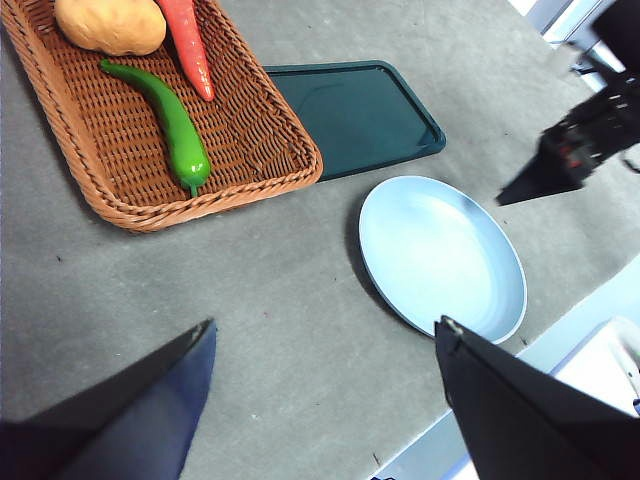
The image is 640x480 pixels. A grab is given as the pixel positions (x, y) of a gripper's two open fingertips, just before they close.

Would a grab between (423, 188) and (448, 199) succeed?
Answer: No

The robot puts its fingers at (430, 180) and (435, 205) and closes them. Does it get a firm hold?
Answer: Yes

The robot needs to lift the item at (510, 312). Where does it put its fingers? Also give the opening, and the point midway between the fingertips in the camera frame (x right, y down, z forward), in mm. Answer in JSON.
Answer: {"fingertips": [[434, 176], [444, 215]], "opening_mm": 59, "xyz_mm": [133, -54, 539]}

